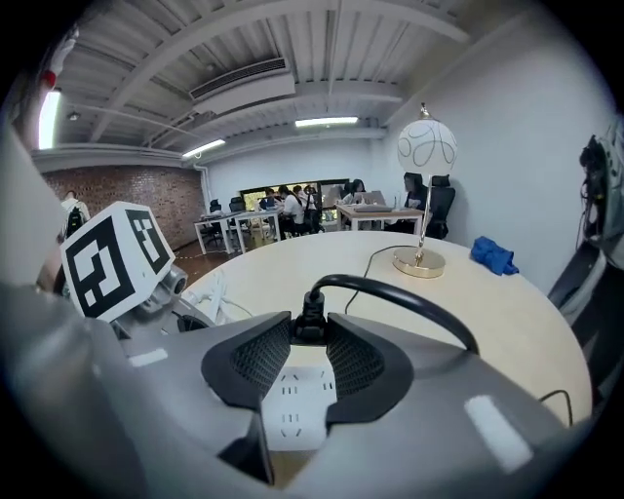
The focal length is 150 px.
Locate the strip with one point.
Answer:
(292, 404)

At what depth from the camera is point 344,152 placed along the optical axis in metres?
3.295

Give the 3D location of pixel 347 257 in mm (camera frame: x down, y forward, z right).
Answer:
(35, 450, 109)

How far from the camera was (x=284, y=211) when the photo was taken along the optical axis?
2349 mm

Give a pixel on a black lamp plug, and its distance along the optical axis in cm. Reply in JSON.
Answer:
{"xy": [309, 321], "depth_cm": 9.7}

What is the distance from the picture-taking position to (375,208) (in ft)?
4.212

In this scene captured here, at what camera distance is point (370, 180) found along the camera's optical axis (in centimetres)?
345.2

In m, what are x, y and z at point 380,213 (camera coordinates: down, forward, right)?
(-0.296, 1.249, 0.619)

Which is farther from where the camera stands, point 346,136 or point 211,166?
point 211,166

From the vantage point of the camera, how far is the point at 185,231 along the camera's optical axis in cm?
335.9

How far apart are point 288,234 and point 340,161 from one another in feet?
7.688

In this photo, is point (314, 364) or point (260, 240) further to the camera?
point (260, 240)

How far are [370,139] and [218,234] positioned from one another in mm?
4465

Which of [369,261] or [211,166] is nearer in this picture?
[369,261]

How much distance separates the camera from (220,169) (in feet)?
12.253

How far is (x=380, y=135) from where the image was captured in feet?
8.918

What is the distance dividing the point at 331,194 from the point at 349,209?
227.9 cm

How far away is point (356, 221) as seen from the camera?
4.234ft

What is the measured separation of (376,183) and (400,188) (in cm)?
105.8
